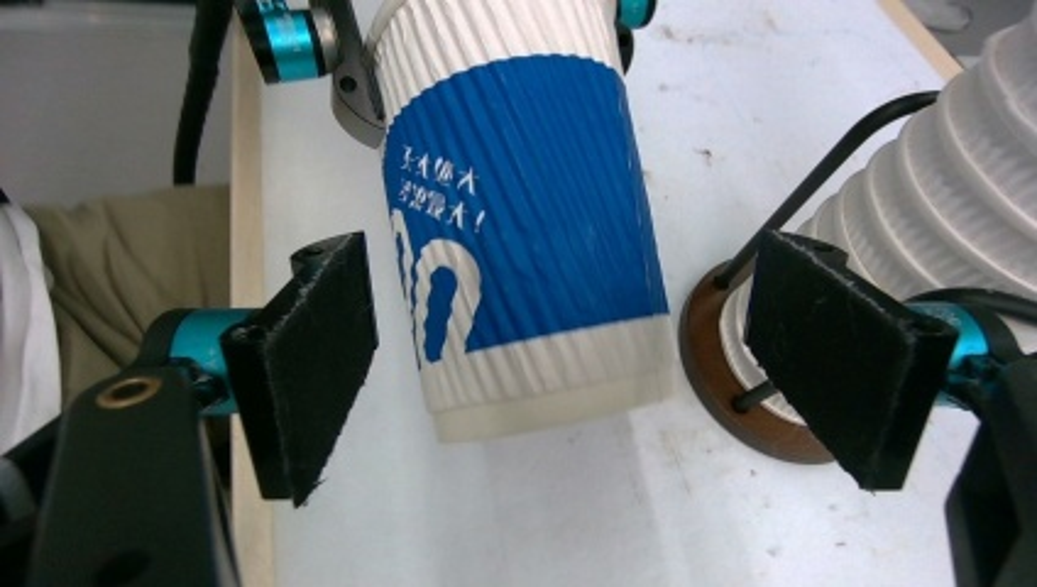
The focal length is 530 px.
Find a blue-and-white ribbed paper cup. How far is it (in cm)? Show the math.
Pixel: (531, 275)
Endpoints: (395, 227), (641, 185)
Size in pixels = √((641 − 395)² + (227 − 185)²) = 250 px
True size ≈ 5.0 cm
Depth = focal length × true size / size in pixels = 530 × 5.0 / 250 = 10.6 cm
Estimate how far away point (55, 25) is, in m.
1.193
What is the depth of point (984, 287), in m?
0.144
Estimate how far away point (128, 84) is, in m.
1.140
